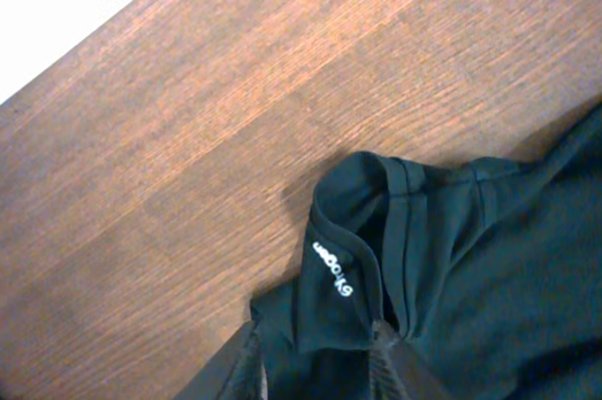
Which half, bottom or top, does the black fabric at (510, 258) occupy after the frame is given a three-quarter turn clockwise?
Top

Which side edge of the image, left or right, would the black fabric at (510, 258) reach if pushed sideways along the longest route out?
Left

